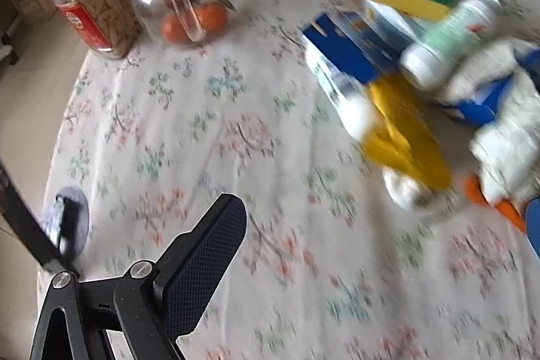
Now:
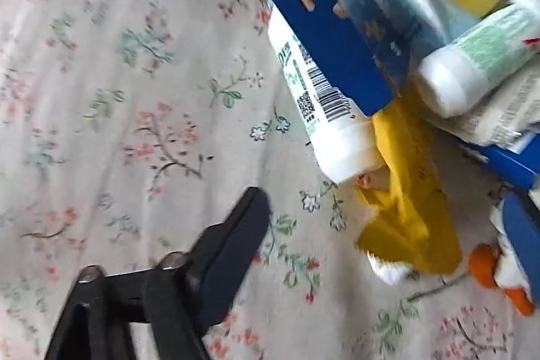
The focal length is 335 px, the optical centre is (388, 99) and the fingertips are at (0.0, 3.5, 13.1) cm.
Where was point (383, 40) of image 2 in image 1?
[374, 49]
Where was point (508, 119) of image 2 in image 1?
[467, 80]
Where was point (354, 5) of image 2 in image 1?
[354, 33]
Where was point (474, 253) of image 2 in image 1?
[468, 182]
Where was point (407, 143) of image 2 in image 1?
[392, 99]
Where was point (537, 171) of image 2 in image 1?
[494, 111]
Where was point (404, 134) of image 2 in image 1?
[389, 95]
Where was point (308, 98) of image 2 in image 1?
[334, 91]
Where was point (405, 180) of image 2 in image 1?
[392, 119]
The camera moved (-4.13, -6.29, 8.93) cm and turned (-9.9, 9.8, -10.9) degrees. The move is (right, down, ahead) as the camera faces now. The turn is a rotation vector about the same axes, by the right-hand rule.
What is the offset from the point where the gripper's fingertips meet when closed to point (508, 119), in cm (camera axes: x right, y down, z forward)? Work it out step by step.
Same point in image 1: (467, 80)
Lens distortion: small
With the camera's turn undone = (467, 80) rotated by (9.9, -9.8, 10.9) degrees = (417, 32)
Disparity in x = 417 - 508 = -91 px
Pixels from centre = 417 - 388 = 29 px
Depth = (focal length × move right - pixels from centre × move ahead) / disparity = (335 × (-4.13) - 29 × 8.93) / (-91) = (-1383.55 - 258.97) / (-91) = -1642.52 / (-91) = 18.0 cm
Right of the camera ≈ 6.8 cm
Down from the camera ≈ 1.1 cm
From the fingertips = (right, down, depth) - fingertips = (6.8, 1.1, 18.0) - (0.0, 3.5, 13.1) = (6.8, -2.4, 4.9) cm
Between the fingers? no
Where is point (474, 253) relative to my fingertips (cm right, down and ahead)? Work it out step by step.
Same point in image 1: (468, 182)
Lens distortion: too large to triangulate
Estimated depth ≈ 17.4 cm
Right of the camera ≈ 4.9 cm
Down from the camera ≈ 8.8 cm
From the fingertips = (right, down, depth) - fingertips = (4.9, 8.8, 17.4) - (0.0, 3.5, 13.1) = (4.9, 5.3, 4.3) cm
Between the fingers? no
